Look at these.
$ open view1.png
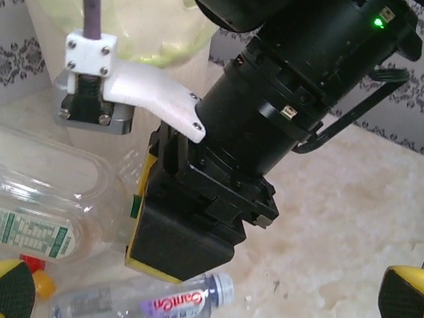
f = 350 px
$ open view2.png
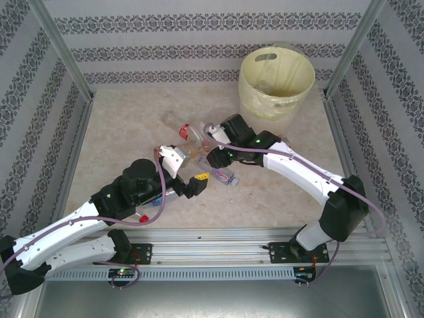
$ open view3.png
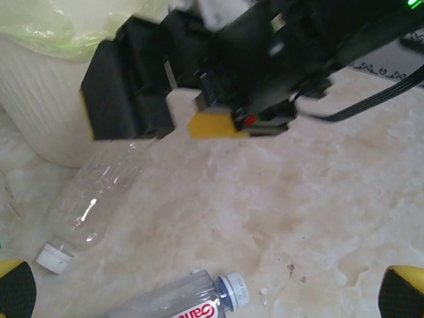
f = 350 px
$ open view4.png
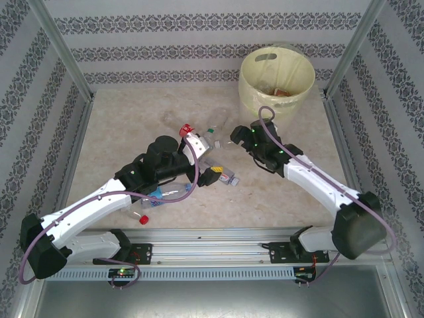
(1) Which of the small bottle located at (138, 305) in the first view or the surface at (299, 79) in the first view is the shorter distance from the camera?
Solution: surface at (299, 79) in the first view
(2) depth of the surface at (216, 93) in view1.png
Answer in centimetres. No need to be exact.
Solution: 18
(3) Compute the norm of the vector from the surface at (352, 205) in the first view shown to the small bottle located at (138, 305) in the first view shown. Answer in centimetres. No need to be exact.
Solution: 33
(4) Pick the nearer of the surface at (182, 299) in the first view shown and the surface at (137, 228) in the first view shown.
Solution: surface at (137, 228) in the first view shown
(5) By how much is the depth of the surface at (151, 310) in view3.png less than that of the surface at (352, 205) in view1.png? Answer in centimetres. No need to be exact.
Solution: 17
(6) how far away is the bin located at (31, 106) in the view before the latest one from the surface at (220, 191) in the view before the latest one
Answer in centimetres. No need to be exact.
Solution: 24
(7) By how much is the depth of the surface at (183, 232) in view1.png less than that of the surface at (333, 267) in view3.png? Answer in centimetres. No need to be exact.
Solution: 20
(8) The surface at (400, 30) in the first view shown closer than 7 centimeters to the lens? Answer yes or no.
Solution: No
